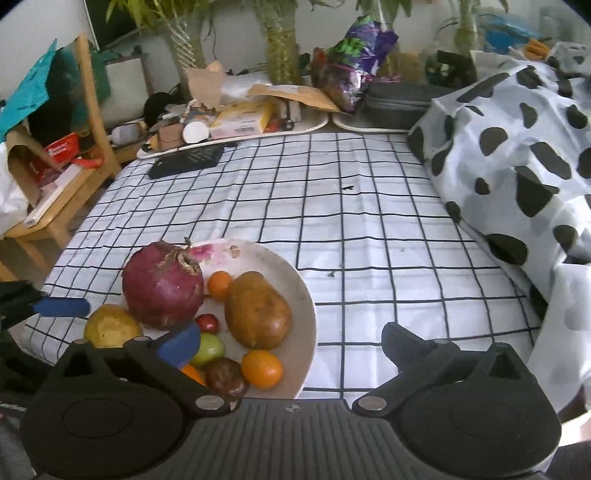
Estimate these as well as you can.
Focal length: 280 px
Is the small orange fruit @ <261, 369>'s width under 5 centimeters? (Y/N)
Y.

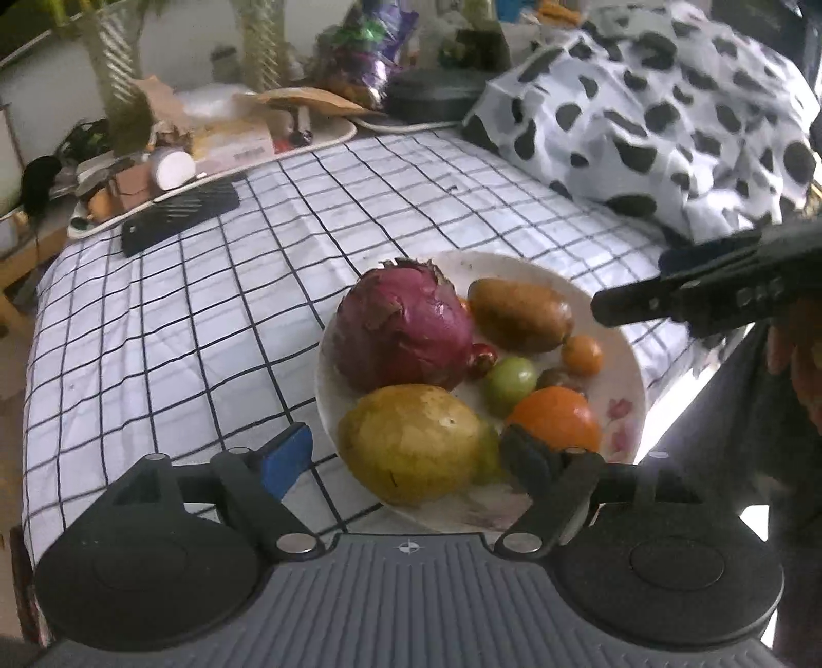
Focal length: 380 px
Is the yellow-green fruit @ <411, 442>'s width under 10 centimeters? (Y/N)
Y.

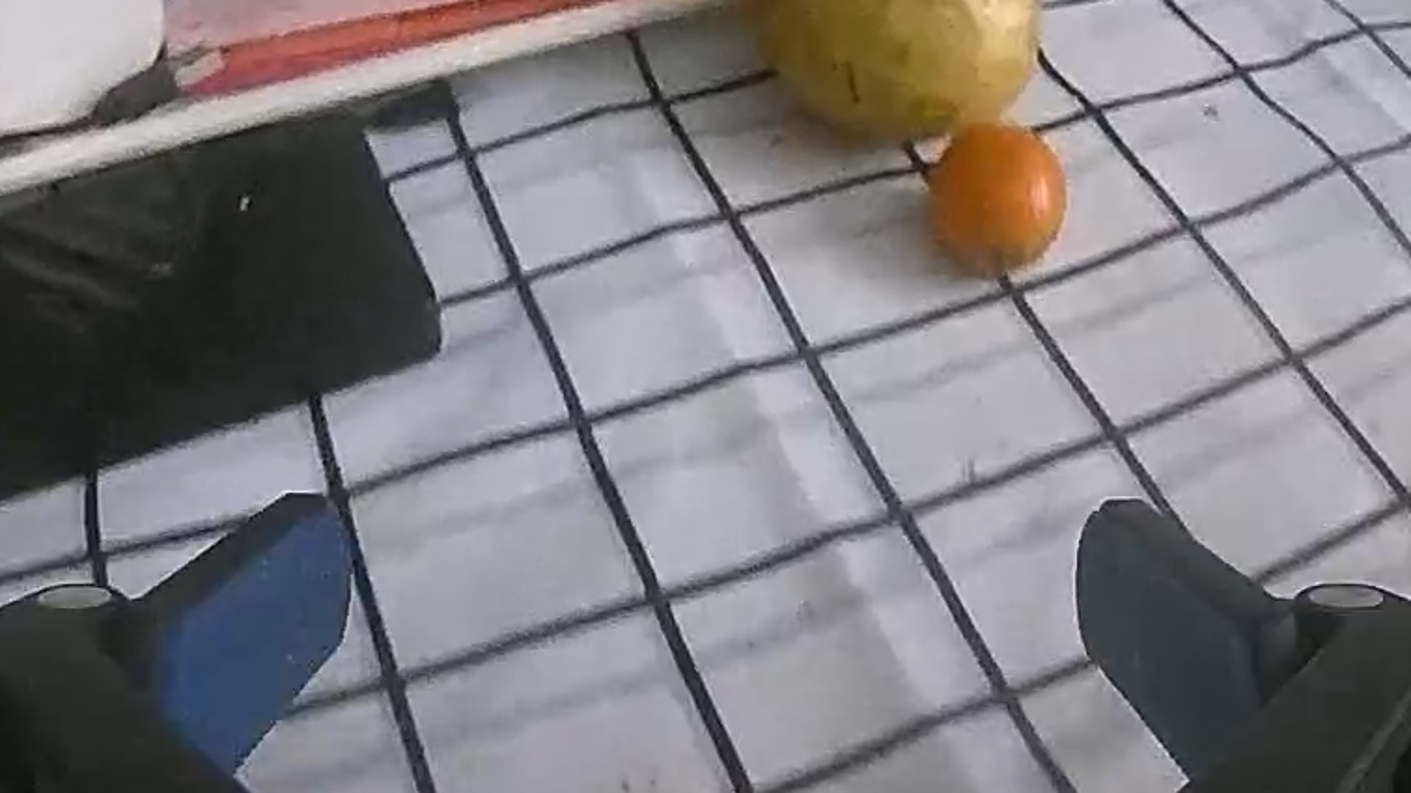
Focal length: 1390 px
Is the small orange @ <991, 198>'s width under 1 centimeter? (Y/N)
N.

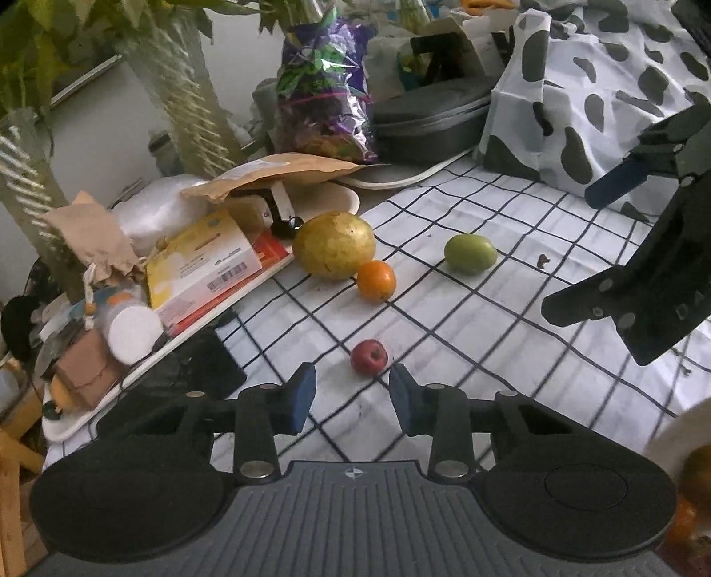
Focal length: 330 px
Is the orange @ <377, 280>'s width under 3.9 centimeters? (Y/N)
Y.

